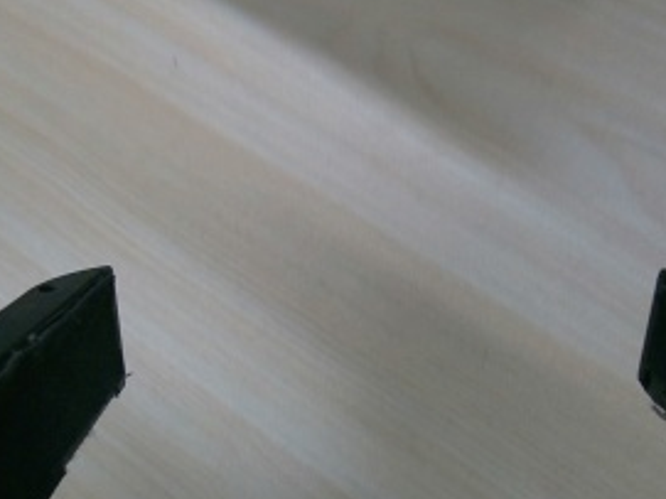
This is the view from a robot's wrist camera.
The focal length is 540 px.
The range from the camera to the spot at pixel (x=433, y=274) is 18 cm.
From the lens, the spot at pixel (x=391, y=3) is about 21 cm away.
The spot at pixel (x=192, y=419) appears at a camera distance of 18 cm.
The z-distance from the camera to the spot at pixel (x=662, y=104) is 19 cm.
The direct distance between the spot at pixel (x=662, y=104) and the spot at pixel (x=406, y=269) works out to 11 cm.
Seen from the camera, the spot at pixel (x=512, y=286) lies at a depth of 18 cm.
